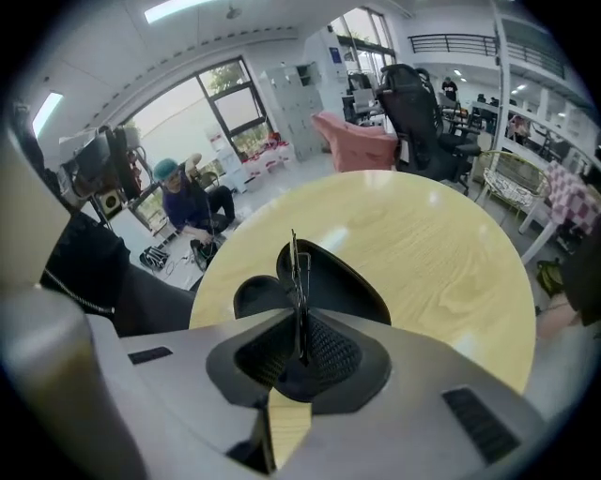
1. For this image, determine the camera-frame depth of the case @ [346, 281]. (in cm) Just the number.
15.0
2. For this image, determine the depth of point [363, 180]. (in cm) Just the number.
32.0
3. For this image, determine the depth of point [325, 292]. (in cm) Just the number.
15.6
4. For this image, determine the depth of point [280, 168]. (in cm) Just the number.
265.1
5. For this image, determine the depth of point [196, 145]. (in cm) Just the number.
206.6
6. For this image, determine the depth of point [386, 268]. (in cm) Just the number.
17.1
